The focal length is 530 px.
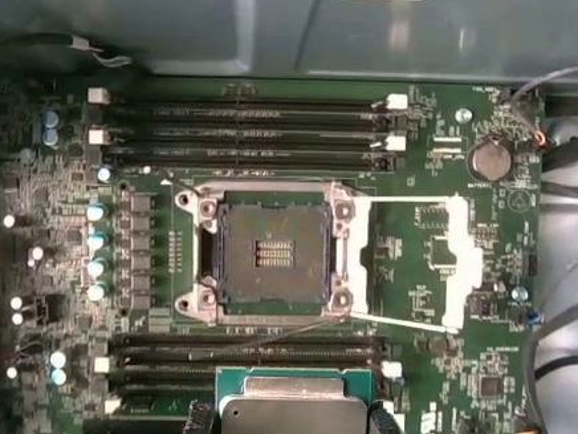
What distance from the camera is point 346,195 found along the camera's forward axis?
280mm

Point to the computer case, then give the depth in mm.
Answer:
[241, 15], 197 mm

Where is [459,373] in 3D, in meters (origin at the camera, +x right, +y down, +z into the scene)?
(0.094, 0.087, 0.289)

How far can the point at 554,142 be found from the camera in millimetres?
304

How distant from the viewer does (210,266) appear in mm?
277

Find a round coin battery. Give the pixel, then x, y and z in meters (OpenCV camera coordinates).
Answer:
(488, 161), at (0.104, -0.029, 0.282)

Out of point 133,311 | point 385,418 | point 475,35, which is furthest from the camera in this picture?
point 133,311

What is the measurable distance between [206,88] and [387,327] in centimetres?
16.0

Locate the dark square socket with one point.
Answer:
[269,255]

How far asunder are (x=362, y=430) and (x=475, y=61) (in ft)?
0.594

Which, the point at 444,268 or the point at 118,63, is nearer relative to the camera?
the point at 118,63

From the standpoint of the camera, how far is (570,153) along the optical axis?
0.301 m

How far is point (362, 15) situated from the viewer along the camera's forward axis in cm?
19.4

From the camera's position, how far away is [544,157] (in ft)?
0.985

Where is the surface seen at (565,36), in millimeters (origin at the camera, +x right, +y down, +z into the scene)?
(110, -71, 217)

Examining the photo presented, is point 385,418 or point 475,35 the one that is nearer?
point 385,418

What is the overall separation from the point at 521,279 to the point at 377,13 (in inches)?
6.83

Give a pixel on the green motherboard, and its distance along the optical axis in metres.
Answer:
(465, 359), 0.289 metres

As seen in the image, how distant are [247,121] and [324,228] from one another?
69 mm

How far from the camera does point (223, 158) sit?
0.275 meters

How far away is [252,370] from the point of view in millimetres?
152
